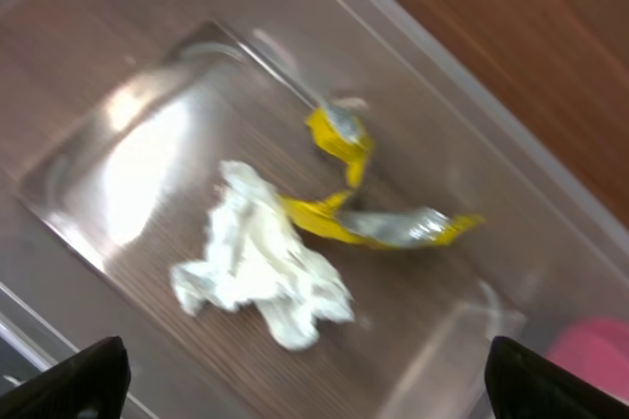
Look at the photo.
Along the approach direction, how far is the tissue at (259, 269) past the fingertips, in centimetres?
9.3 cm.
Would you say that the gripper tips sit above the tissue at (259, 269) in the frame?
No.
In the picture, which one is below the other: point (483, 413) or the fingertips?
Point (483, 413).
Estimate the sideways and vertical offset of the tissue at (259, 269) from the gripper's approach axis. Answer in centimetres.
Left 2.5 cm / down 3.7 cm.
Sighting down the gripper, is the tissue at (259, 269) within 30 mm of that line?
No.
